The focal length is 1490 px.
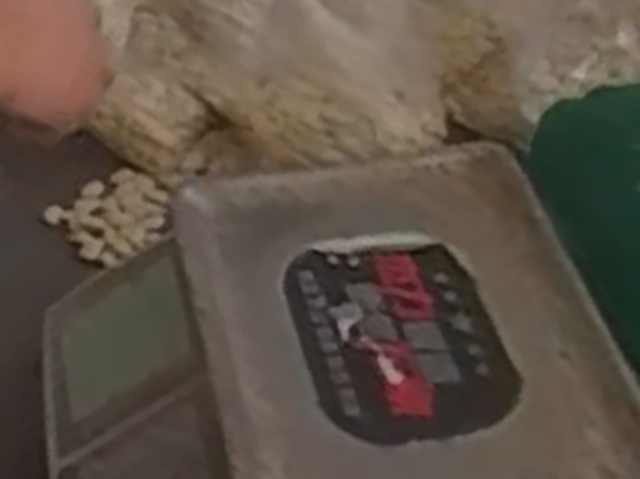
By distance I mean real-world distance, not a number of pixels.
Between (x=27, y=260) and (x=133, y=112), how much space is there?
15.5cm

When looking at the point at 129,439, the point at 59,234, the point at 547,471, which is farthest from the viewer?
the point at 59,234

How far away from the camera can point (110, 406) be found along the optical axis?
0.946m

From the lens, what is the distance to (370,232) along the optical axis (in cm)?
97.6

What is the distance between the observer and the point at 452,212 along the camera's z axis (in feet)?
3.388

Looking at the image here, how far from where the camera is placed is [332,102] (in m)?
1.191

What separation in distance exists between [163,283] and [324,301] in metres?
0.120

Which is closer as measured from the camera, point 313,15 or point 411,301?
point 411,301

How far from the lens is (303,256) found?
96.0 centimetres

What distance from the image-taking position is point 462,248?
0.979 m

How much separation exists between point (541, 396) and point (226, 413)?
0.608 ft

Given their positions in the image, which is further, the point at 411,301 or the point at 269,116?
the point at 269,116

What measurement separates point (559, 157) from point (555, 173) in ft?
0.041

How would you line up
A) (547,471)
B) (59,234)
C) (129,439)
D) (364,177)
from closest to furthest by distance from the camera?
(547,471)
(129,439)
(364,177)
(59,234)

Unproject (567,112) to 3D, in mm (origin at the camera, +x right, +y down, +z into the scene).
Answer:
(187, -96, 1139)

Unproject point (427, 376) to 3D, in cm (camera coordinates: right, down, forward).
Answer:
(6.4, 8.2, 89.1)

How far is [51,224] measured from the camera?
1185 mm

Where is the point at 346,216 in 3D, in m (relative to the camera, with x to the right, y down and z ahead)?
(0.017, -0.015, 0.994)

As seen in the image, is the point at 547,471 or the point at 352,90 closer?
the point at 547,471

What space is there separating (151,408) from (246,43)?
0.378m

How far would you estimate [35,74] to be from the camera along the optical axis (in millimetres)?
703

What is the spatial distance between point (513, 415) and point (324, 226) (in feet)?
0.653

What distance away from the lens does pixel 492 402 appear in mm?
864
